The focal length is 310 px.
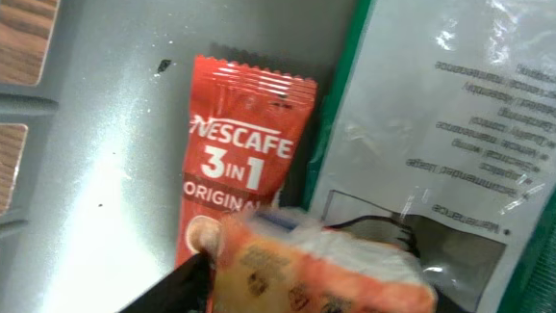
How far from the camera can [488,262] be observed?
86 mm

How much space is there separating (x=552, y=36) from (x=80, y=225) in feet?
0.504

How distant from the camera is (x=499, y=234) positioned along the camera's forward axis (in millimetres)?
85

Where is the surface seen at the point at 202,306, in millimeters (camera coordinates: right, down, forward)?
(-21, 42, 88)

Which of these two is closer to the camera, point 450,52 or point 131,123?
point 450,52

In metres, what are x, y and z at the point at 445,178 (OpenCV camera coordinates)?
(0.048, 0.006, 0.086)

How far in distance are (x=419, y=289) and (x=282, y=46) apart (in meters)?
0.073

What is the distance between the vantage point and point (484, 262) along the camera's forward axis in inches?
3.39

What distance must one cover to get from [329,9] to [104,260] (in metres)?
0.111

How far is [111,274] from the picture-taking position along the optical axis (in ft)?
0.363

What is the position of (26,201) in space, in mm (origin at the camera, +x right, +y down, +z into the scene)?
(-85, 15, 108)

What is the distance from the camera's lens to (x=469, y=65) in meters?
0.082

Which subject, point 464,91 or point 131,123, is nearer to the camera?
point 464,91

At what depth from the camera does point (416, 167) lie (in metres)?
0.087

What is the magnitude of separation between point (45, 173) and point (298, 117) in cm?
8.8

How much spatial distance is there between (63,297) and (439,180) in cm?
13.3

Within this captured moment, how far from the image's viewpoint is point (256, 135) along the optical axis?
8.7 cm

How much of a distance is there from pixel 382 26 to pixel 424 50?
0.53 inches

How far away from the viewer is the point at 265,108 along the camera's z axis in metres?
0.087

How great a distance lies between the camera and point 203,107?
0.294 feet
